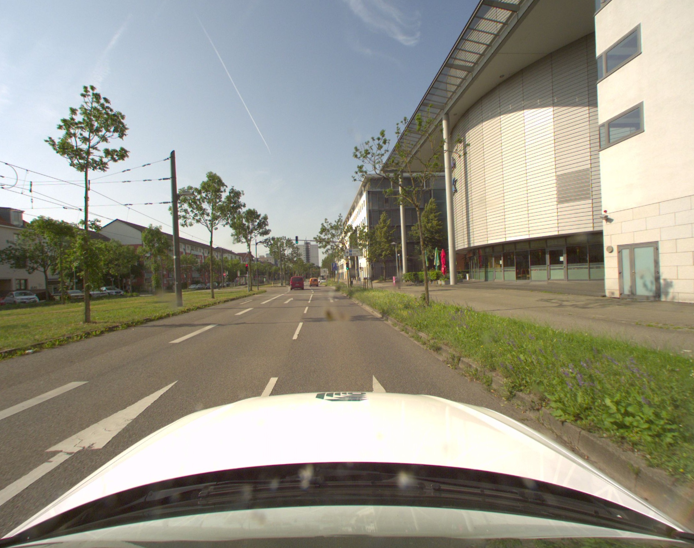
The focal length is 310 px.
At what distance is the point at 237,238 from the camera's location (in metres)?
37.0

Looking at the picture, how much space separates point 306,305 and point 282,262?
2201 inches

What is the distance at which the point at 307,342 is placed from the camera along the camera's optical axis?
24.4 feet

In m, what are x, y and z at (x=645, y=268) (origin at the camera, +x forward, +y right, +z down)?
(12.14, 11.35, -0.22)

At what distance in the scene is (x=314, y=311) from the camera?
48.2 ft

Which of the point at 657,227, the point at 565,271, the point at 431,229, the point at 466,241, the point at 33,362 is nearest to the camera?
the point at 33,362

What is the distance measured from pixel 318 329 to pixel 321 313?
4.09 m

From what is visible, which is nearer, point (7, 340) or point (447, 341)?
point (447, 341)

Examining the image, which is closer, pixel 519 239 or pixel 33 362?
pixel 33 362

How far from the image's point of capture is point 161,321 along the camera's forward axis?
11.9m

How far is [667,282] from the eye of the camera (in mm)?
11406

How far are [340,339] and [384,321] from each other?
11.2 feet

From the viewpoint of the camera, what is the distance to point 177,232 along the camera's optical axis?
16307 mm

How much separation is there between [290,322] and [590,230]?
20.8 metres

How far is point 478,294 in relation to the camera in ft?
60.6

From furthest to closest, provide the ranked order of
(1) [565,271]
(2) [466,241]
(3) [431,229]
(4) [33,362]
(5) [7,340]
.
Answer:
(3) [431,229] > (2) [466,241] > (1) [565,271] > (5) [7,340] > (4) [33,362]

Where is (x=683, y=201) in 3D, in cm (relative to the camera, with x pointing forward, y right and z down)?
(1084, 1138, -243)

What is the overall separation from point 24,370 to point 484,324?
912 centimetres

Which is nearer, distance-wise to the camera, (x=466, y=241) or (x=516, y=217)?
(x=516, y=217)

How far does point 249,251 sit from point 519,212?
1092 inches

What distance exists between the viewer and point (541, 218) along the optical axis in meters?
22.7

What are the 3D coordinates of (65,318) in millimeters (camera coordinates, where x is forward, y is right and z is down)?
(12839, -12261, 1915)

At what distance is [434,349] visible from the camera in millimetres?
6323
